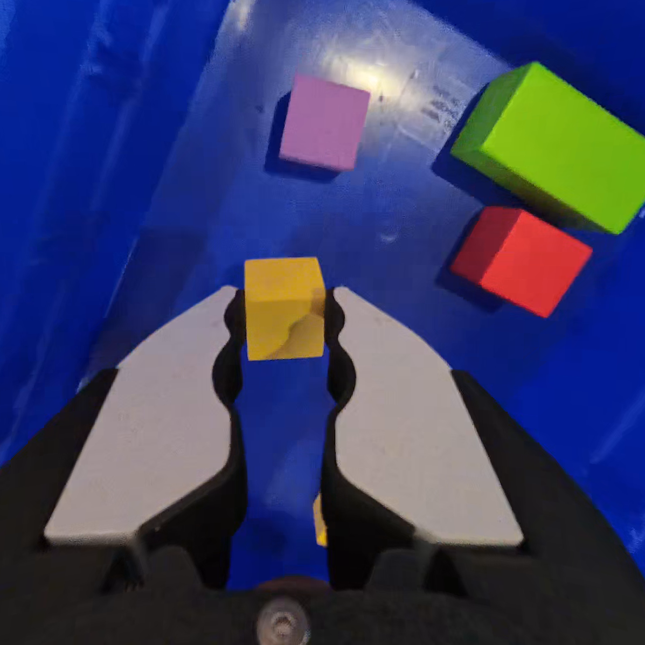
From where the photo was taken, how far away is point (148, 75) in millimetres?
117

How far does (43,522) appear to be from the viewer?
0.196 feet

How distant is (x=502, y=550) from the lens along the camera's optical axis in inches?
2.50

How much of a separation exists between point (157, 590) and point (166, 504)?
0.014 meters

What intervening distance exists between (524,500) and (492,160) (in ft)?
0.398

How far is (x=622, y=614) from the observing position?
0.057 metres

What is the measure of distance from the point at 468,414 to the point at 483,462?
0.011 m

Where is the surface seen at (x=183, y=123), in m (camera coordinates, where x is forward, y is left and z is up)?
(0.161, 0.053, 0.075)

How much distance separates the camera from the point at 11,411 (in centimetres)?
13.0

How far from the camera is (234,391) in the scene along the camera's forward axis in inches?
4.13

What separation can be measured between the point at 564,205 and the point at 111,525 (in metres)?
0.168

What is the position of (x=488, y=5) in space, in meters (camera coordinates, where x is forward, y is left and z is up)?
(0.162, -0.058, 0.113)

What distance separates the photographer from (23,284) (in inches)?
4.11

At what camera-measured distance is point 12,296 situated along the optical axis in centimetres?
10.2

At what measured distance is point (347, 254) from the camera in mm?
185

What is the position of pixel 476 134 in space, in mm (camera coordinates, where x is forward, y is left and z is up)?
(159, -53, 66)
